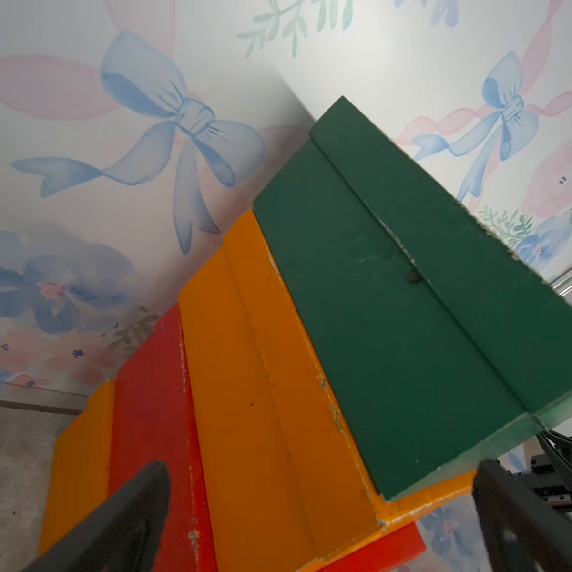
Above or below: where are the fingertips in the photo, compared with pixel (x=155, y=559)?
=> Above.
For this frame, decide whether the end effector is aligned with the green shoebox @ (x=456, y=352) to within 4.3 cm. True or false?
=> False.
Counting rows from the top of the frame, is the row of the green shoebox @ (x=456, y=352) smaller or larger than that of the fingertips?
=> Smaller.
